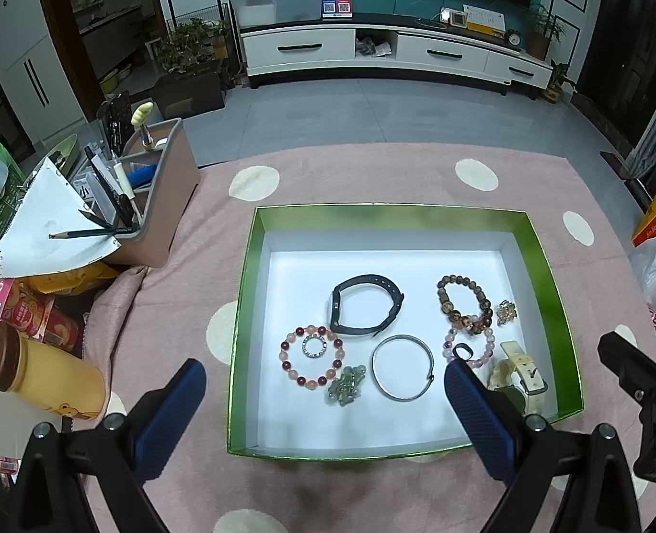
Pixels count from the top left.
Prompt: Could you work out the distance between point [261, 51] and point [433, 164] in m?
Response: Roughly 1.415 meters

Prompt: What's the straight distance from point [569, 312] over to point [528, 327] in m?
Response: Roughly 0.093 meters

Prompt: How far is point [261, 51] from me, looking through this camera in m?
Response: Roughly 1.248 meters

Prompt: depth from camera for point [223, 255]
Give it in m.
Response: Roughly 0.320 meters

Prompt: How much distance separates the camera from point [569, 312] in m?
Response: Roughly 0.270 meters

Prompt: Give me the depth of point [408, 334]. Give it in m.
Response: Roughly 0.266 meters

